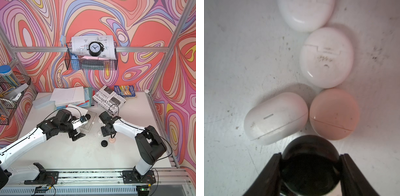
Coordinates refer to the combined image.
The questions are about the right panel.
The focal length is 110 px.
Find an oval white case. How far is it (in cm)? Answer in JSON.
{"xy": [275, 118], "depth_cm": 10.2}
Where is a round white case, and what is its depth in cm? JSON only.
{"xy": [326, 57], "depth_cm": 9.3}
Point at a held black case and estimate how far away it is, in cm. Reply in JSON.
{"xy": [310, 171], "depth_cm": 7.5}
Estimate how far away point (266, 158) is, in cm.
13.6
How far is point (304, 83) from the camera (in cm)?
11.8
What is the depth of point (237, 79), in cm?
11.8
